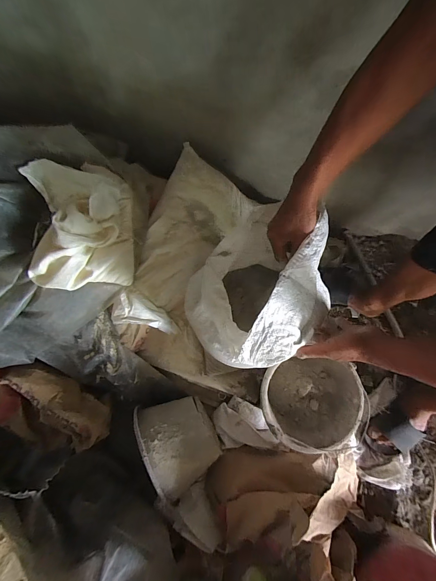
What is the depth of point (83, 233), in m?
0.62
